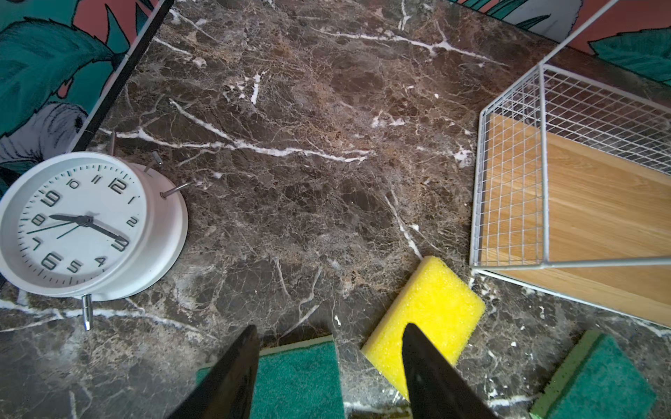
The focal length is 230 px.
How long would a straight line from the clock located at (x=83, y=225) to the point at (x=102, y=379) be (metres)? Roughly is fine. roughly 0.12 m
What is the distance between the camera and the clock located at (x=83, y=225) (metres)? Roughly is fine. roughly 0.18 m
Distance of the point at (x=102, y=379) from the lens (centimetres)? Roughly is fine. roughly 19 cm
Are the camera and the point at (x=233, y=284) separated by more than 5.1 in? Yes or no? yes
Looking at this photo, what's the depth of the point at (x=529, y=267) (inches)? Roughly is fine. roughly 8 in
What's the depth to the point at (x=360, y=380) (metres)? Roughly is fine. roughly 0.22 m
